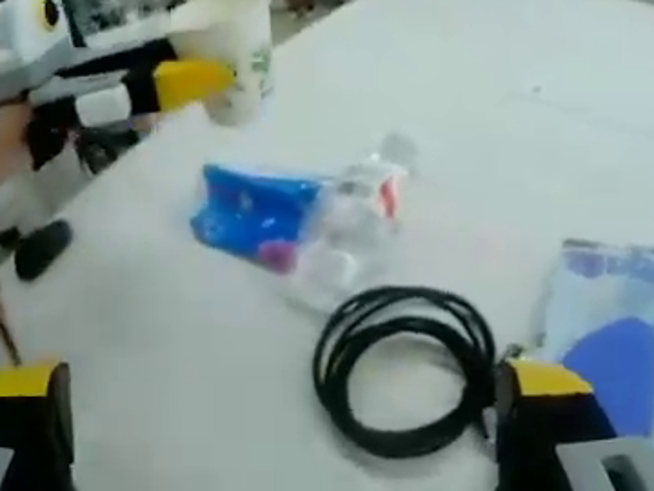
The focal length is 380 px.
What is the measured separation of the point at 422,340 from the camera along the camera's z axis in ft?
0.788

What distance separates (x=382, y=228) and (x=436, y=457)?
6.09 inches

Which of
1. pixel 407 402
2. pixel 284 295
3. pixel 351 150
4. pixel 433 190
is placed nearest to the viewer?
pixel 407 402

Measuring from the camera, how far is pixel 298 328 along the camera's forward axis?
0.880 feet

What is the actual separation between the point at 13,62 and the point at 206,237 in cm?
22.9

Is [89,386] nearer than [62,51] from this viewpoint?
No

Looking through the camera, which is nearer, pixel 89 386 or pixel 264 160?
pixel 89 386

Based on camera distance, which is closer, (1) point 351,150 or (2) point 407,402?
(2) point 407,402

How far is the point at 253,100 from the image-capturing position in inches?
9.17

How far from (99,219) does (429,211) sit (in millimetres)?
393

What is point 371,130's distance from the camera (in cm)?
41.1

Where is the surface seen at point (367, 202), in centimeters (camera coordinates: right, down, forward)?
(2.8, -2.9, 26.4)

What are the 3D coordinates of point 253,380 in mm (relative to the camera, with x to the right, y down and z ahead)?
(-48, 93, 247)

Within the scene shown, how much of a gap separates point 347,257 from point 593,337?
172 millimetres

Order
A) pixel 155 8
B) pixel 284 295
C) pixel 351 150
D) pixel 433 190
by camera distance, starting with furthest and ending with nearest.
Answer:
pixel 155 8, pixel 351 150, pixel 433 190, pixel 284 295

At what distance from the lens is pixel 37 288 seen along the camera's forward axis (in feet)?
1.195

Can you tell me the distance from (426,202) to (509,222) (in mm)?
74

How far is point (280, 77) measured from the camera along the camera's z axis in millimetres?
575

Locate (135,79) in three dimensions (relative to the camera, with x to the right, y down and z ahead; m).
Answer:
(-0.107, -0.093, 0.183)

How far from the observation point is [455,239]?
0.287m

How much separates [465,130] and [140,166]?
1.409ft

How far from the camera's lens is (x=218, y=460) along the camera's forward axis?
0.211 meters

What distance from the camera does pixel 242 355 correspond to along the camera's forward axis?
263 mm
